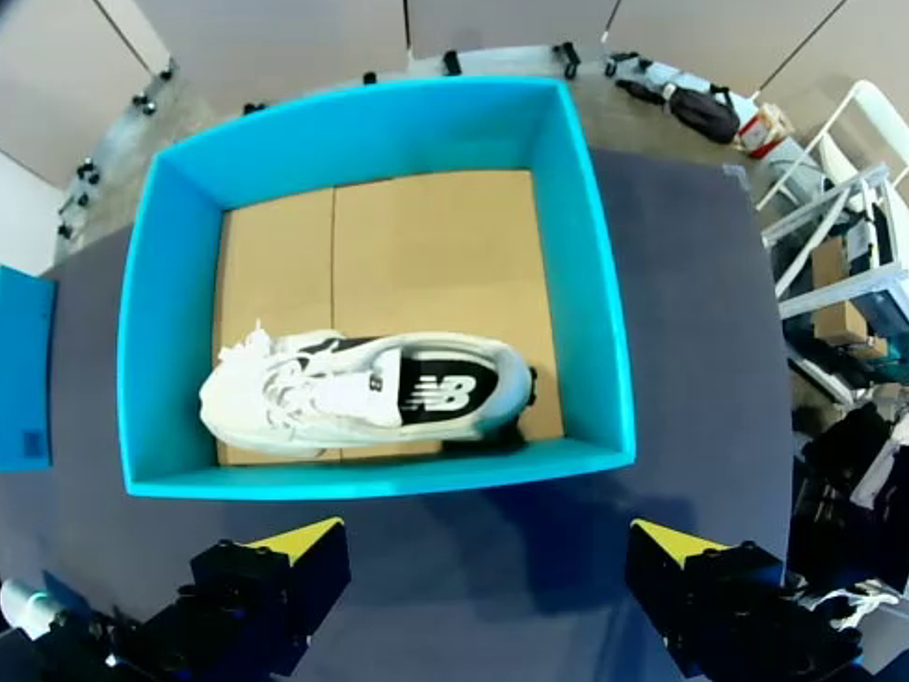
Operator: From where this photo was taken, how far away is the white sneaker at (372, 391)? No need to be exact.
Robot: 10 inches.
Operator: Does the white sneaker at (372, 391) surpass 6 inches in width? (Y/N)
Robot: N.
